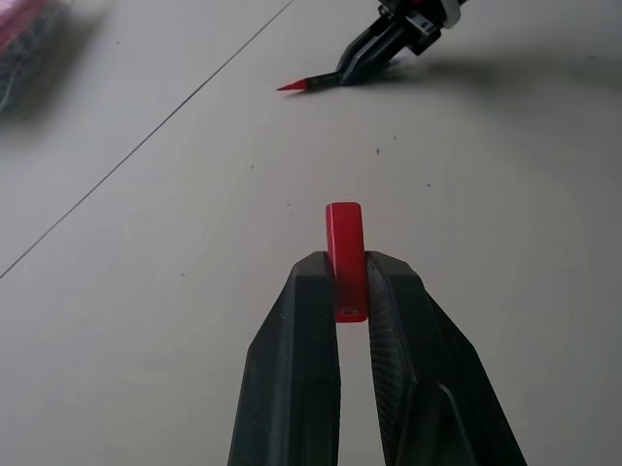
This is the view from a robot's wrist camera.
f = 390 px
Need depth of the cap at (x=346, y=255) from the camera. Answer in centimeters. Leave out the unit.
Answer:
9.8
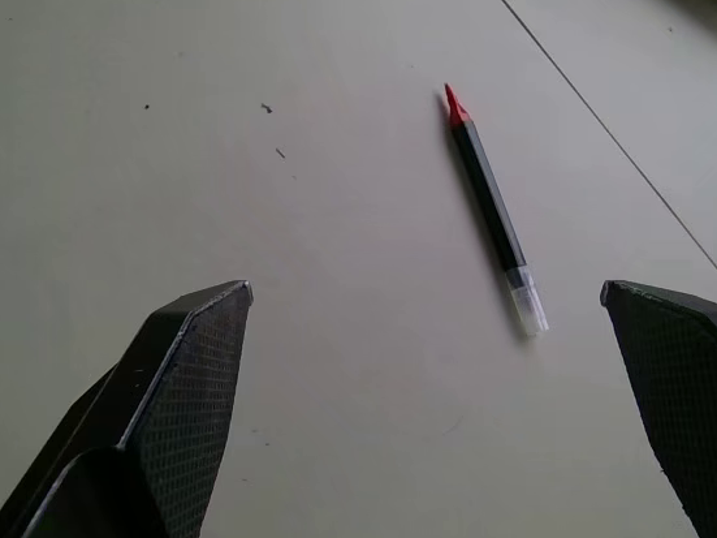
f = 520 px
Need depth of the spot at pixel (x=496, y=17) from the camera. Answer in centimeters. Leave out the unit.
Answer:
32.6
